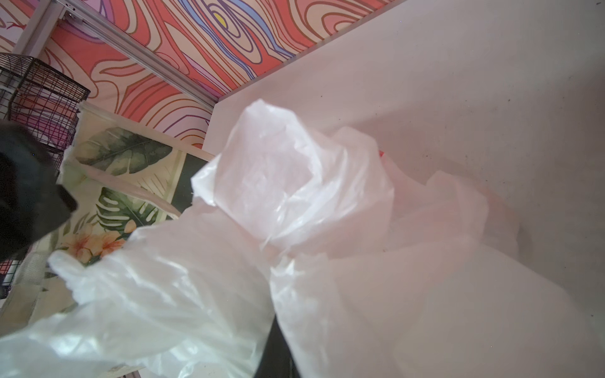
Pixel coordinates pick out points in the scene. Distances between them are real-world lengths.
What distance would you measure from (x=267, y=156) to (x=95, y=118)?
25.7 centimetres

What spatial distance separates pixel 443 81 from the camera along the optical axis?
240 millimetres

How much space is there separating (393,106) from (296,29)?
0.937 feet

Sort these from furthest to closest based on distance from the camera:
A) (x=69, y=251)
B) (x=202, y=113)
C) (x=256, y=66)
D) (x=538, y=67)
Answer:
(x=202, y=113) > (x=256, y=66) > (x=69, y=251) > (x=538, y=67)

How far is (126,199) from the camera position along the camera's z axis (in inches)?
10.05

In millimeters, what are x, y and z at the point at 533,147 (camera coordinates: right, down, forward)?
(203, -32, 176)

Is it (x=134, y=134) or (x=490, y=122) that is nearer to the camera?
(x=490, y=122)

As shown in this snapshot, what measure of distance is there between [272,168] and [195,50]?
625mm

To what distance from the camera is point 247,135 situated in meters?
0.071

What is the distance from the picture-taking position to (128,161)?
0.832ft

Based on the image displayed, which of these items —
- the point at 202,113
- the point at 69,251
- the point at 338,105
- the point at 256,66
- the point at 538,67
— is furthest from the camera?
the point at 202,113

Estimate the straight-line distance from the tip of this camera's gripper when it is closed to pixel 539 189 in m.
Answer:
0.217

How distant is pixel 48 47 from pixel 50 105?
0.415ft

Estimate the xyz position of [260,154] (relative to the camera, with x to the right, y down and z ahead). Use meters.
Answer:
(-0.010, -0.011, 0.072)

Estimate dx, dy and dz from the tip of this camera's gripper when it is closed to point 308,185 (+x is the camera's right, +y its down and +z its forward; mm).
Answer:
(7, -51, -25)

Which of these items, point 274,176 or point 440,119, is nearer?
point 274,176

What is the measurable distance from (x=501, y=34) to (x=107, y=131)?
427 millimetres

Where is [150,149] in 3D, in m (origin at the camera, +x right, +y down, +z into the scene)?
(-0.177, -0.046, 0.268)

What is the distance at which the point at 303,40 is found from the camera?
1.475 feet

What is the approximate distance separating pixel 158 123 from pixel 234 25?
1.136 feet

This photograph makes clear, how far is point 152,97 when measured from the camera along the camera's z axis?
608mm

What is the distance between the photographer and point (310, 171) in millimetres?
68

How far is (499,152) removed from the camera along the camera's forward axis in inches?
7.46

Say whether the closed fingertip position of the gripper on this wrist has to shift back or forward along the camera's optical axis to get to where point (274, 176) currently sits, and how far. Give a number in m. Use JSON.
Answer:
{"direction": "back", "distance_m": 0.021}

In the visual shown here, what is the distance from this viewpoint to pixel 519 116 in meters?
0.188

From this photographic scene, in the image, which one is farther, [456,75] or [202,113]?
[202,113]

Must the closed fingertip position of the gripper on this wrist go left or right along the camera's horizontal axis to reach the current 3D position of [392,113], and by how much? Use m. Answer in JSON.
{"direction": "right", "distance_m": 0.131}
